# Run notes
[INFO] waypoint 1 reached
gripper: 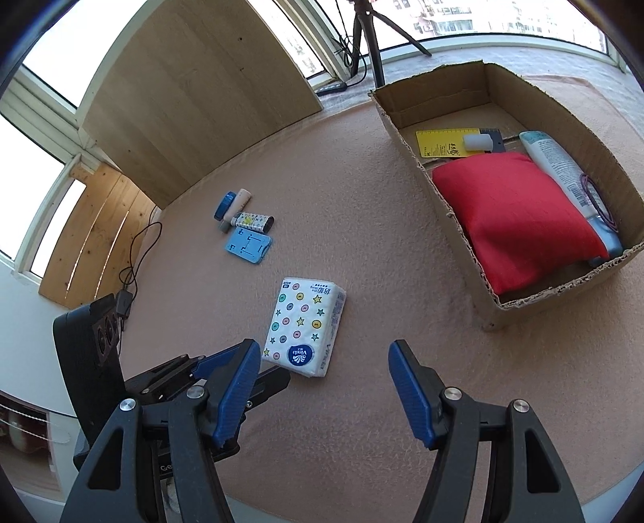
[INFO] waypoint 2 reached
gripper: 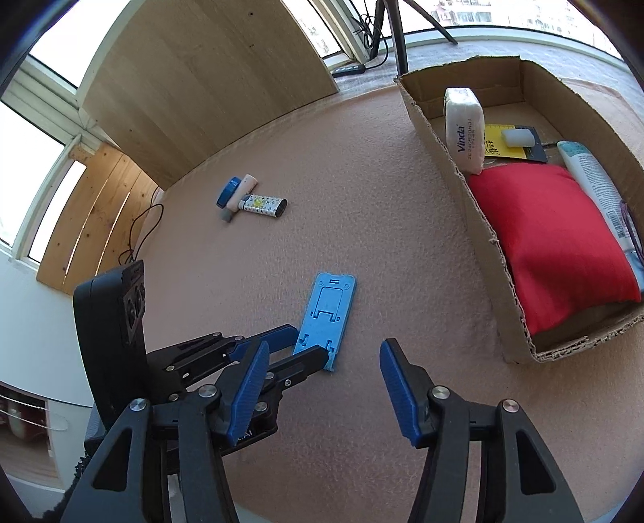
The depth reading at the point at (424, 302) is 0.17 m.
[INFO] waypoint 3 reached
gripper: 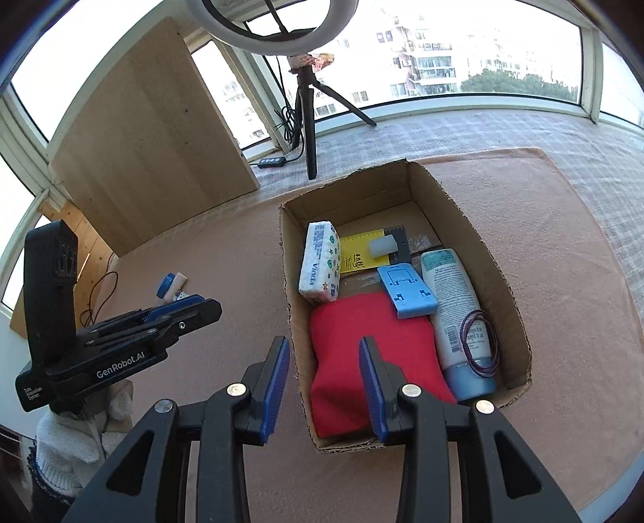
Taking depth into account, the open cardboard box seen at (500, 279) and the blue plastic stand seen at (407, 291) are 0.08 m apart.
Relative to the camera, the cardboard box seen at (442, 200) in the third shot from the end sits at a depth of 0.13 m.
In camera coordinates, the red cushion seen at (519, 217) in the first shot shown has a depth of 0.10 m.
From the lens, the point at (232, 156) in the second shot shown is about 0.42 m away.
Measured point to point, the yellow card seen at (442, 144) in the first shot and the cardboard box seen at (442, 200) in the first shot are 0.14 m apart.
